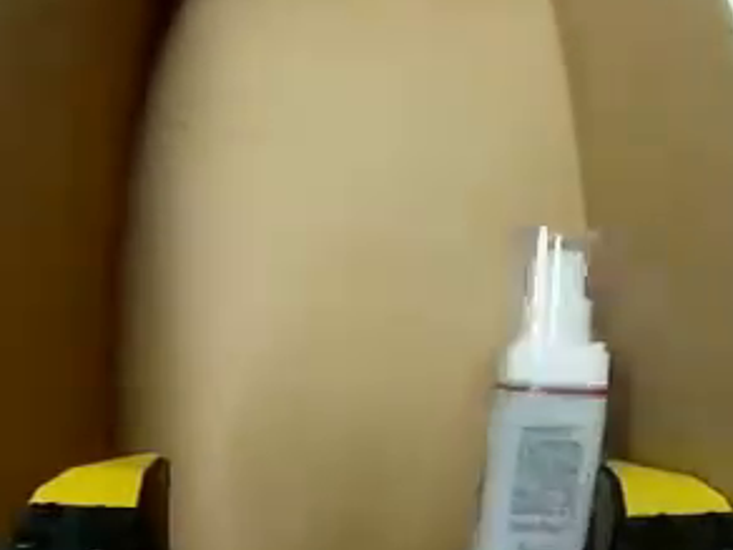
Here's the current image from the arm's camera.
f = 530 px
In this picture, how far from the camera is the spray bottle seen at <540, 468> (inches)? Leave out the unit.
4.2
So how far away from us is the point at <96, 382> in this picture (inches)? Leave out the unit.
5.7
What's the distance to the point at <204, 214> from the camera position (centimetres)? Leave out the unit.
15.7
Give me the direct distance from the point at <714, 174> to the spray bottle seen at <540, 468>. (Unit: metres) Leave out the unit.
0.071
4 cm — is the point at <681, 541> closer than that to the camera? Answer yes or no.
no
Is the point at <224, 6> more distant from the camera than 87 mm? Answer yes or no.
yes
